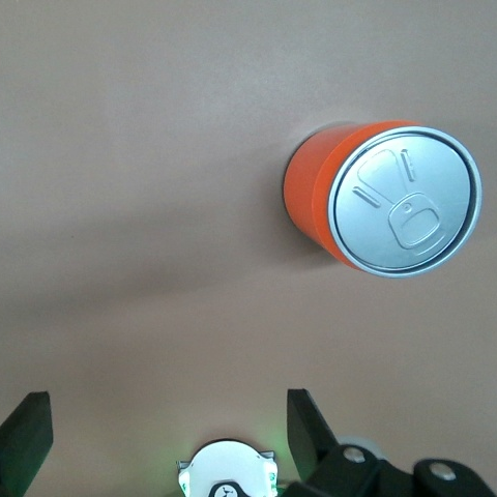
> how far forward along the gripper's pointing direction is the grey lid relative to the finger tips
10.6 inches.
> Work out how far left or right the grey lid is from the claw.
Right: 9.3 inches.
> What vertical correction in the tool frame aligns the tool tip with the grey lid?
Up: 3.6 inches.
